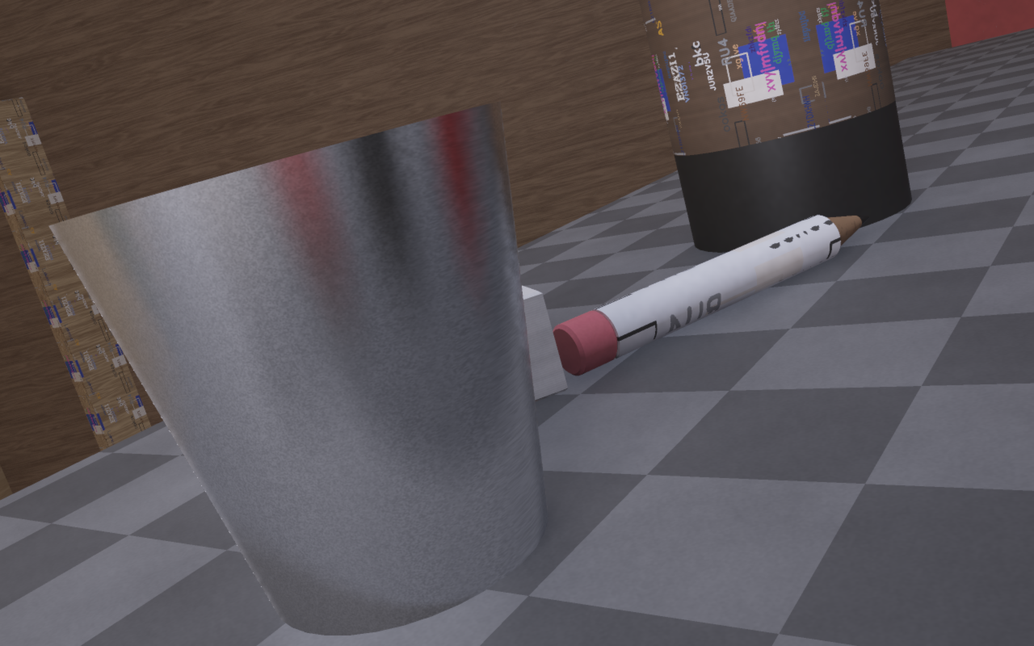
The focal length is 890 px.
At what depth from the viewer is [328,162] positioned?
12.1 centimetres

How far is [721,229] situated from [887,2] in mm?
2670

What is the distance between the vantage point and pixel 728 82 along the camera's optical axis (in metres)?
0.327

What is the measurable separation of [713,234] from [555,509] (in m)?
0.208

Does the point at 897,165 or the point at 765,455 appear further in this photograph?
the point at 897,165

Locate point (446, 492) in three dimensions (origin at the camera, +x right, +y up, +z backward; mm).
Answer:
(-11, -27, -143)

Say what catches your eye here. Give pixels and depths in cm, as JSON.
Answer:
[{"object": "marker", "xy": [699, 291], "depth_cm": 26.4}]

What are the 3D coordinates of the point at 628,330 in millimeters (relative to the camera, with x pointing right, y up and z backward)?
(31, -2, -251)

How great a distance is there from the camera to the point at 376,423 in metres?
0.135

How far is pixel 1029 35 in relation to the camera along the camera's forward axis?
102.9 cm

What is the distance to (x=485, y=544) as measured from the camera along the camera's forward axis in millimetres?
150

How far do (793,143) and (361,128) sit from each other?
2680 mm

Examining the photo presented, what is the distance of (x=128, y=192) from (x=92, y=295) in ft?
10.321

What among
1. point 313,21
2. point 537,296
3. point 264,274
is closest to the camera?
point 264,274

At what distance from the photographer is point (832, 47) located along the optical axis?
0.318 meters

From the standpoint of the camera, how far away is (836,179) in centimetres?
32.7

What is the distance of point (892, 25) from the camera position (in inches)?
104.71

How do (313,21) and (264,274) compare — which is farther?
(313,21)
